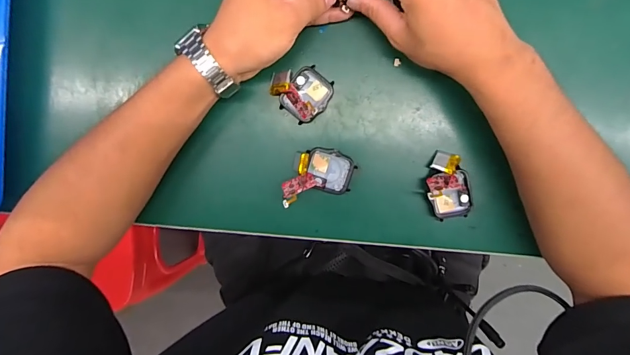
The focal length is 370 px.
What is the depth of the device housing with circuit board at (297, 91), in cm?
33.4
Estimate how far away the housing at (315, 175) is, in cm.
34.4
